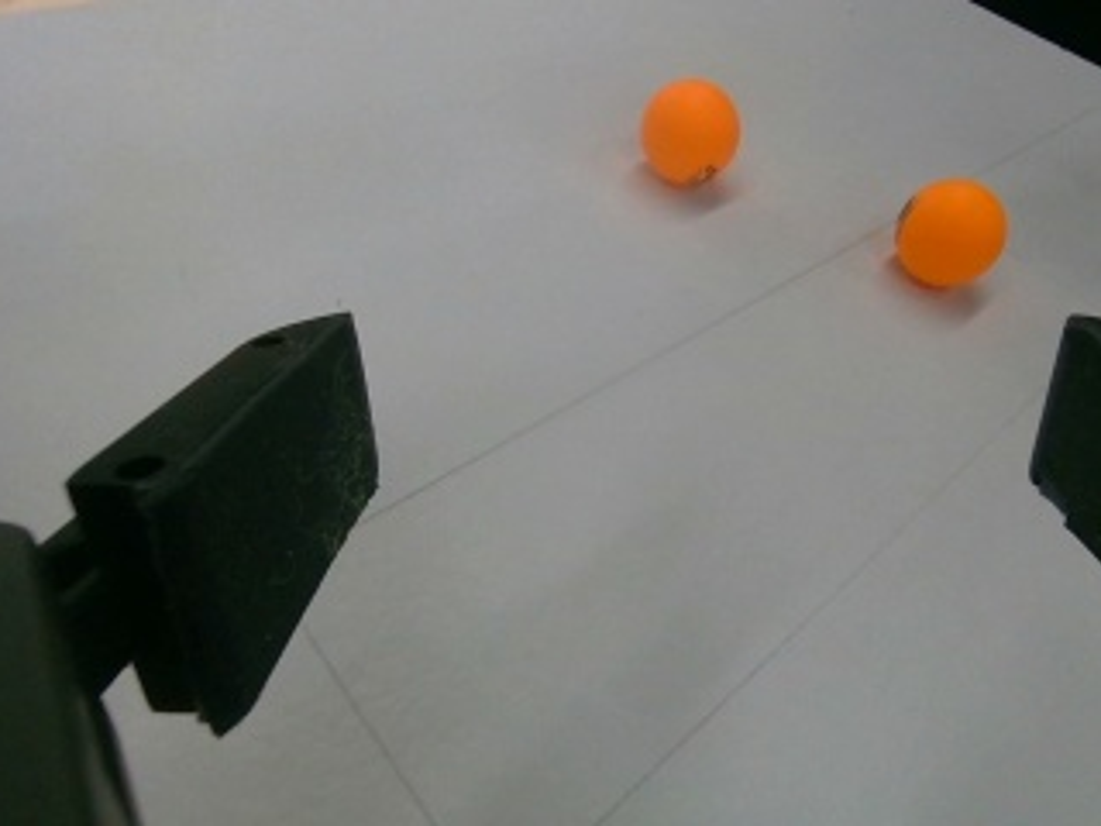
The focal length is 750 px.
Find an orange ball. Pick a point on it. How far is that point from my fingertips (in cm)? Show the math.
Where the fingertips would meet: pixel (689, 380), depth: about 10.8 cm
Orange ball: pixel (689, 118), depth: about 28.4 cm
Forward = object depth - fingertip depth = 28.4 - 10.8 = 17.6 cm
Right of the fingertips: about 0.8 cm
Down from the fingertips: about -10.8 cm
Straight-line distance = sqrt(forward^2 + right^2 + down^2) = sqrt(17.6^2 + 0.8^2 + (-10.8)^2) = 20.7 cm
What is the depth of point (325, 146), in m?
0.29
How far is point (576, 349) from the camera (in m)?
0.24
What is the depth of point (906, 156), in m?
0.36
